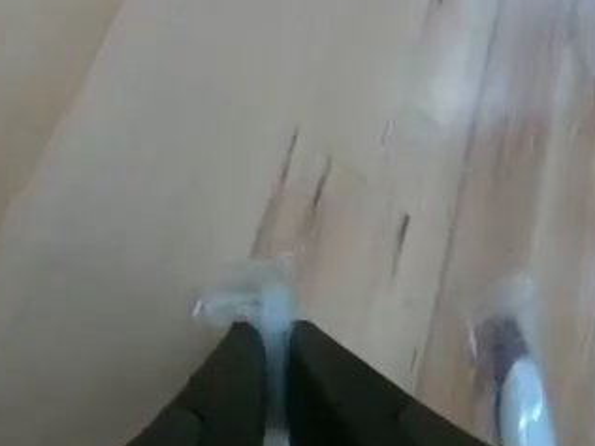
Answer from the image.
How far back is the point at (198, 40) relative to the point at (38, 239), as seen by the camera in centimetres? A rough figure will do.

Approximately 3 centimeters

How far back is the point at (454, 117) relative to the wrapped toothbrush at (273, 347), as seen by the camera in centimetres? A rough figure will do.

Approximately 8 centimeters

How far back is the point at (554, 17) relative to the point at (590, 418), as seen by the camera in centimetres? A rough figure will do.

Approximately 3 centimeters

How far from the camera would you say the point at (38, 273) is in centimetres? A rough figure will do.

Approximately 9 centimeters

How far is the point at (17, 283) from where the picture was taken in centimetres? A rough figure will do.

Approximately 9 centimeters

